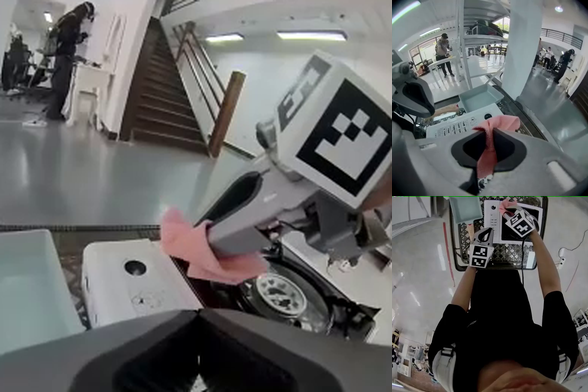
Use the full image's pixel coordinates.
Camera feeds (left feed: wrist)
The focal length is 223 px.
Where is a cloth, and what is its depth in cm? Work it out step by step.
Pixel: (187, 245)
Endpoints: (160, 226), (248, 279)
Apparent size = √((248 - 160)² + (279 - 226)²) = 103 px
True size ≈ 10.0 cm
Distance from the camera = focal length × true size / apparent size = 223 × 10.0 / 103 = 21.7 cm
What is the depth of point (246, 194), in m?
0.218
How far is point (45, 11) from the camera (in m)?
3.454
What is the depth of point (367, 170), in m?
0.116
